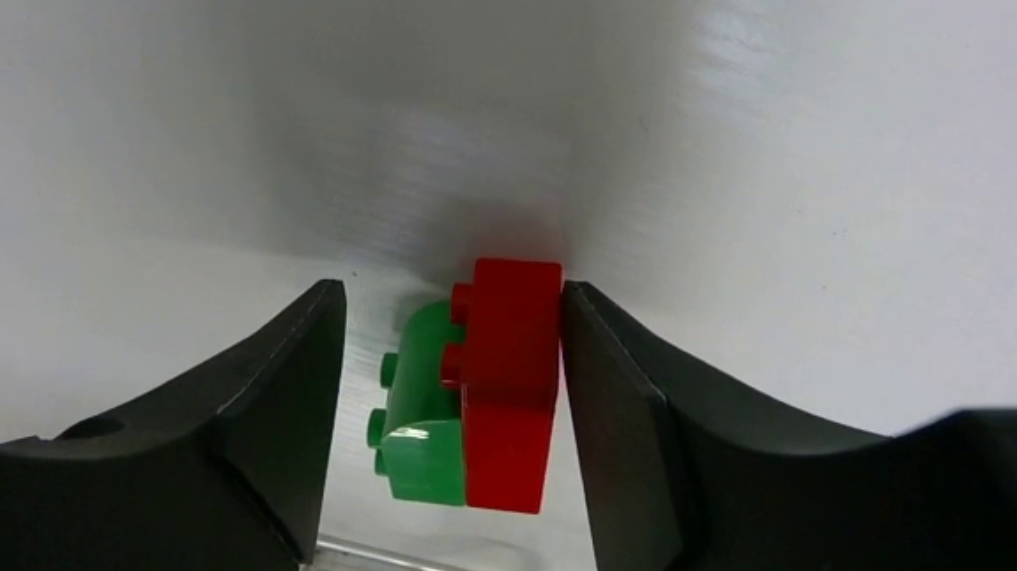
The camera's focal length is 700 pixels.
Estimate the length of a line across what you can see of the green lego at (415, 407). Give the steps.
Real size ~ 4.5 cm
Opposite edges: (415, 313), (415, 499)
Apparent size = 499 - 313 = 186 px
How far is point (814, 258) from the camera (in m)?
0.142
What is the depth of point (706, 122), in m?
0.121
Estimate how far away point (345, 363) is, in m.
0.194
